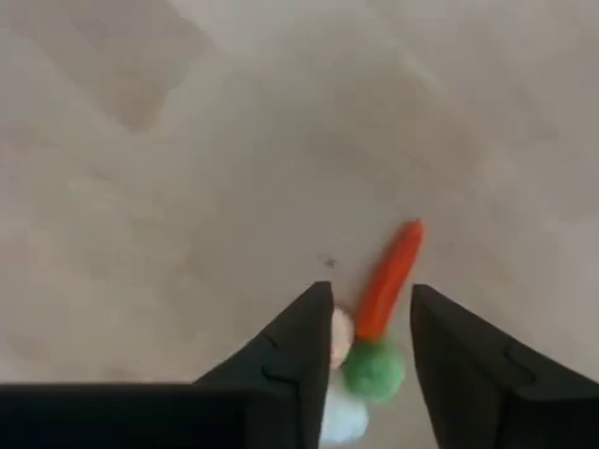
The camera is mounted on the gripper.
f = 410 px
Q1. Which is at less depth: the spot at x=585, y=168 or the spot at x=149, y=283?
A1. The spot at x=585, y=168.

Q2. Does the camera see the spot at x=18, y=317 from a shorter distance than the spot at x=581, y=48?
A2. No.

Q3. Say which is nearer to the lens: the spot at x=448, y=31 or the spot at x=365, y=179.
A3. The spot at x=448, y=31.

Q4. distance camera the spot at x=211, y=228
A4. 6.9 inches.

